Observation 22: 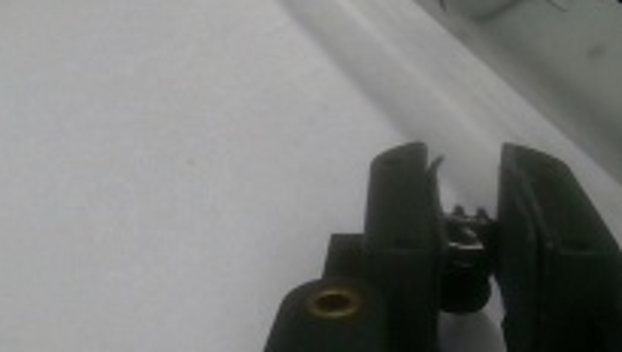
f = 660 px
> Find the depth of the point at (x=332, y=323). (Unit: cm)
approx. 6.8 centimetres
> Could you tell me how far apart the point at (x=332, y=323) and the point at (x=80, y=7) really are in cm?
approx. 14.8 centimetres
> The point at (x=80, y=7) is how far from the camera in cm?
approx. 18.8 centimetres
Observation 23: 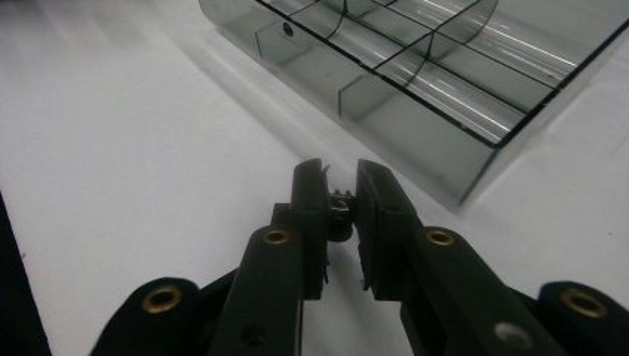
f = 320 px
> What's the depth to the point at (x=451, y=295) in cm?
approx. 5.3 centimetres
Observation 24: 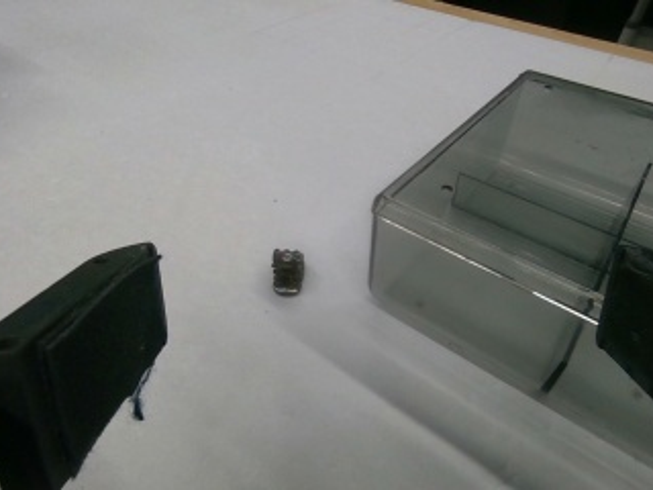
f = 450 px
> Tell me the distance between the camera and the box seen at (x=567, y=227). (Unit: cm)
approx. 18.8 centimetres
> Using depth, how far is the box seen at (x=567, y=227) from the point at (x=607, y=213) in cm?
approx. 2.1 centimetres
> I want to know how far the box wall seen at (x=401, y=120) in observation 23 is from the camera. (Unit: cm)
approx. 10.8 centimetres
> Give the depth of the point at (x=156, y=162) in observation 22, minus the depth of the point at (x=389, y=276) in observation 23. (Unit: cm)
7.4 centimetres
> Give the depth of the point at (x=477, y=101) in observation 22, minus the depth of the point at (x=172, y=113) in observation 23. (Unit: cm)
-2.4 centimetres
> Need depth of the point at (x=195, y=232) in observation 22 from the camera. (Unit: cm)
approx. 13.7 centimetres
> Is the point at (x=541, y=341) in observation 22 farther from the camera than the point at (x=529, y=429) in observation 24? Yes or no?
no
